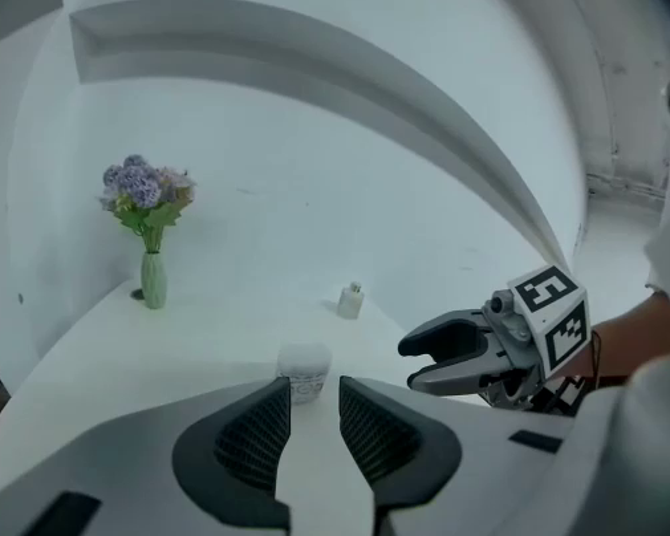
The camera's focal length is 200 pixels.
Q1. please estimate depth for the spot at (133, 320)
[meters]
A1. 0.279

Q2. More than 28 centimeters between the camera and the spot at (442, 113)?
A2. yes

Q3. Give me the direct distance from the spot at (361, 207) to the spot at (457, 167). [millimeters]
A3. 518

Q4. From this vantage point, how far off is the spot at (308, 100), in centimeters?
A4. 47.4

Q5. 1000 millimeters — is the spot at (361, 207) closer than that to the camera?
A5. yes

